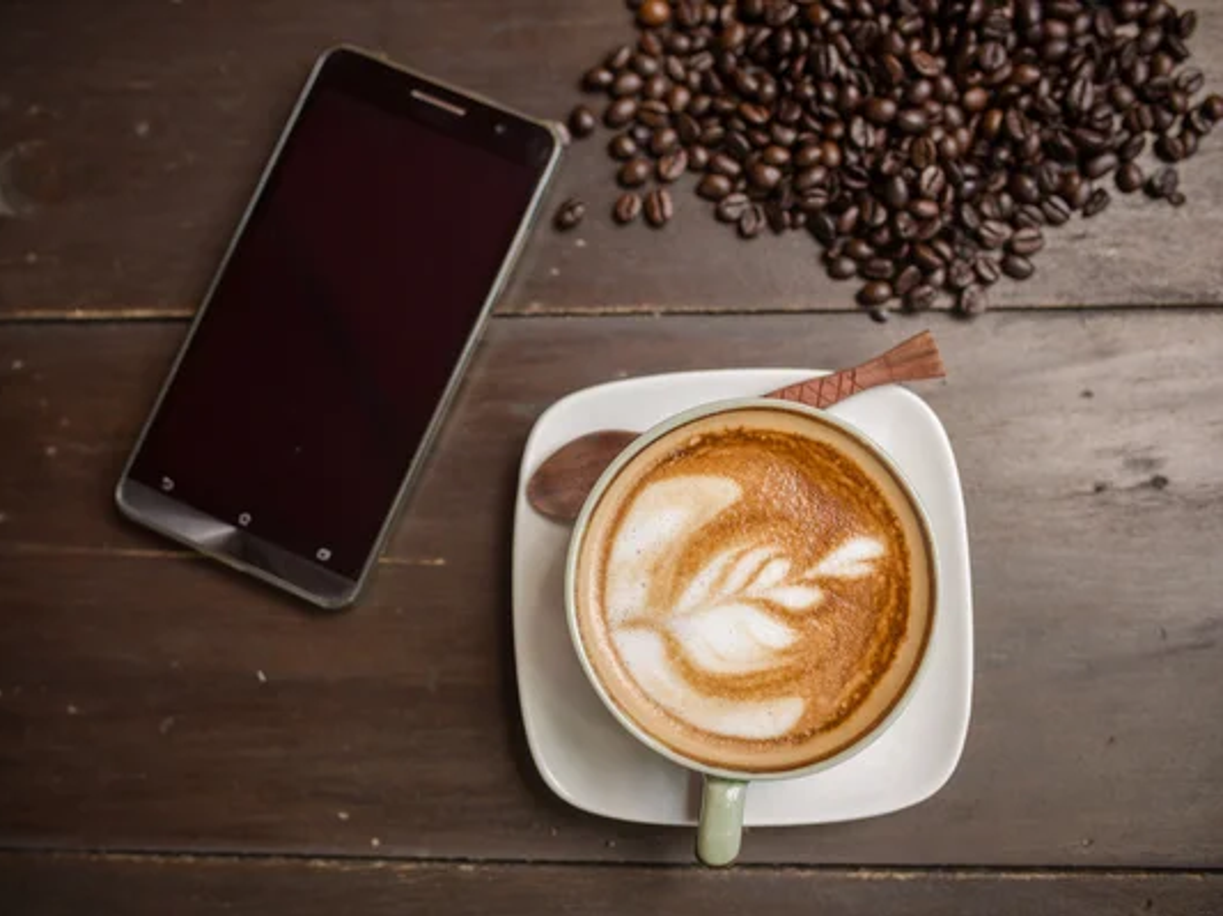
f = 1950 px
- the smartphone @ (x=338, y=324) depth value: 58cm.
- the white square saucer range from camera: 54cm.
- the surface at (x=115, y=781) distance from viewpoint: 59cm.
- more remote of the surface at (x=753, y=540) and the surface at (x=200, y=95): The surface at (x=200, y=95).
